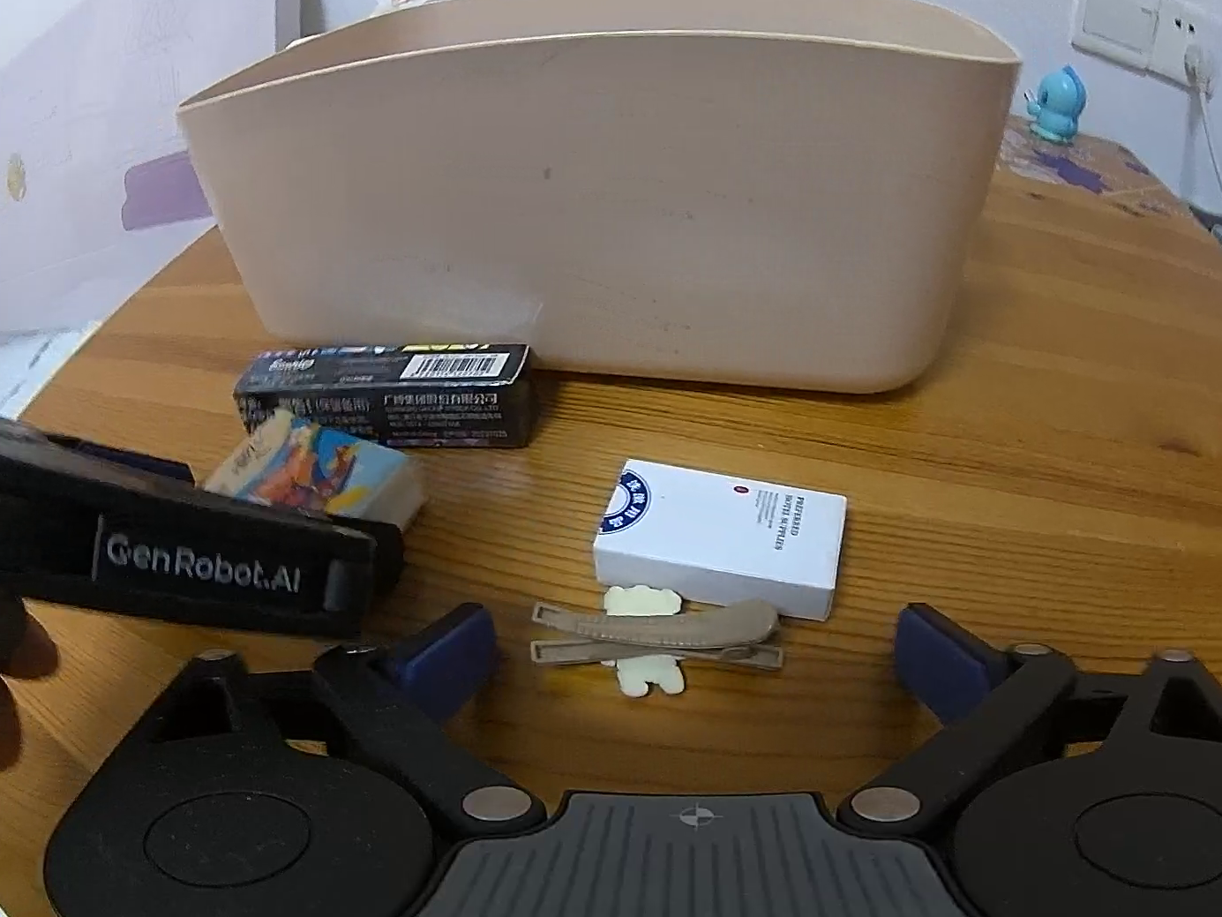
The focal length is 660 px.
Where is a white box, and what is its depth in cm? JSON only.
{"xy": [725, 537], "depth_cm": 16.0}
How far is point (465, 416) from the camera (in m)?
0.195
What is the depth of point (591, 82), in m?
0.136
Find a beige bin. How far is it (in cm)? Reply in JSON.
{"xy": [603, 193], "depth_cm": 16.1}
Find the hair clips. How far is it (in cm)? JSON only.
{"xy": [655, 635], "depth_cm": 14.8}
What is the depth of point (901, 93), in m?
0.131
